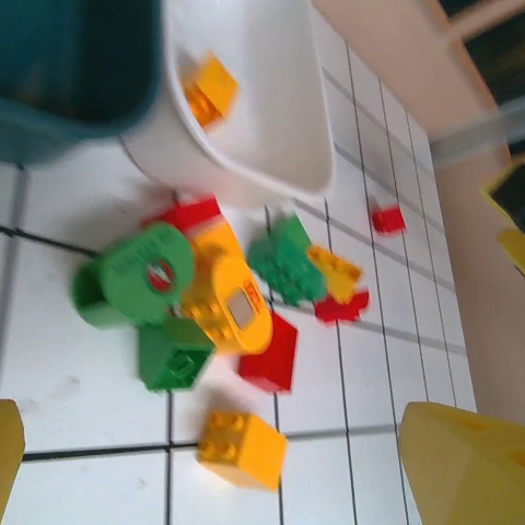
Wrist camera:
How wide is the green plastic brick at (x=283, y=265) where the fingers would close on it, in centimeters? It measures about 3.4 centimeters.
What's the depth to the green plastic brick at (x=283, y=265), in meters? The camera is 0.314 meters from the green plastic brick at (x=283, y=265).
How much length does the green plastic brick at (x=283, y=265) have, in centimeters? 6.5 centimeters or so.
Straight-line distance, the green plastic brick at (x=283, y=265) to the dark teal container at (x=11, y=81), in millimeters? Just about 205 millimeters.
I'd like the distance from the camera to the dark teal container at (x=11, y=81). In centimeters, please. 22.0 centimeters.
